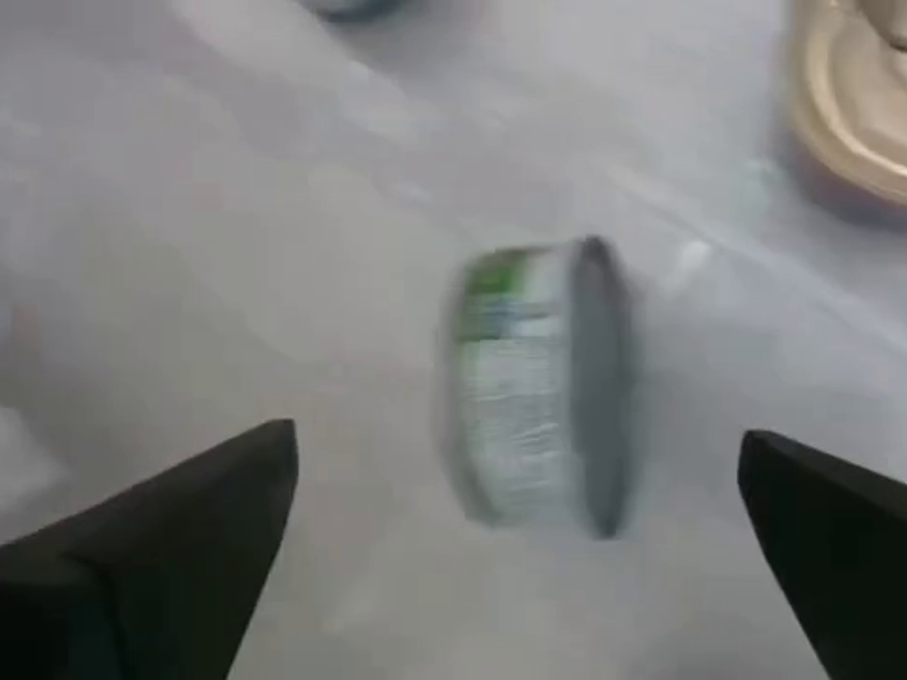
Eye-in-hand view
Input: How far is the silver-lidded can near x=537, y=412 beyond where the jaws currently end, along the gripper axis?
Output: Around 3.4 centimetres to go.
